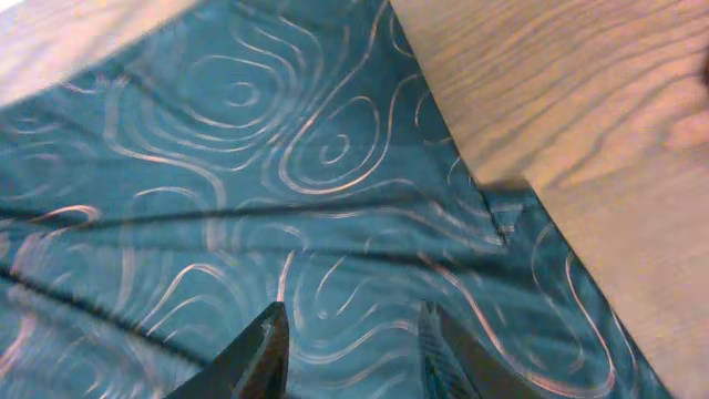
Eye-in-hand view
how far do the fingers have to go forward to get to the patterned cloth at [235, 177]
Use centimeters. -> 20
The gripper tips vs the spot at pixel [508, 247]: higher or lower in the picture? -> lower
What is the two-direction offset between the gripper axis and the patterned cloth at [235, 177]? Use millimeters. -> left by 96, down by 36
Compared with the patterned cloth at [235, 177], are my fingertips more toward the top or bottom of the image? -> bottom
